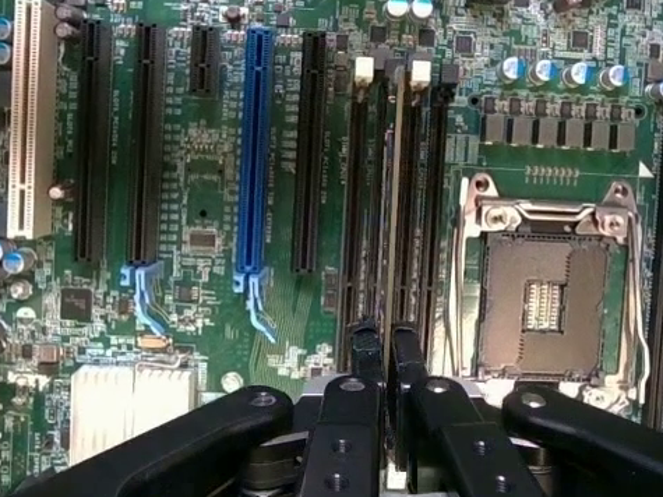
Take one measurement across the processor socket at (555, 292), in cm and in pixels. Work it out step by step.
Physical size ≈ 7.5 cm
Endpoints: (450, 286), (642, 298)
Apparent size = √((642 - 450)² + (298 - 286)²) = 192 px
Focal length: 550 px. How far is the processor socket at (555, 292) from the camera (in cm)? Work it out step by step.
Depth = focal length · physical size / apparent size = 550 · 7.5 / 192 = 21.5 cm
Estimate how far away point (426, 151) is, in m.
0.21
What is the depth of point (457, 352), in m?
0.21
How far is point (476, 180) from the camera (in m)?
0.21
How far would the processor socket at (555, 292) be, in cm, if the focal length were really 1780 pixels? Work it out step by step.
Depth = focal length · physical size / apparent size = 1780 · 7.5 / 192 = 69.5 cm
